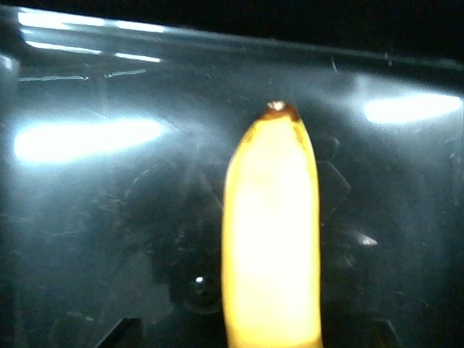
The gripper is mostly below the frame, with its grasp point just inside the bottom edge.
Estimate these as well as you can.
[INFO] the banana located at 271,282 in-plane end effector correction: Right by 0.7 cm / up by 3.5 cm.
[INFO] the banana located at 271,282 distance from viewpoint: 13.2 cm.
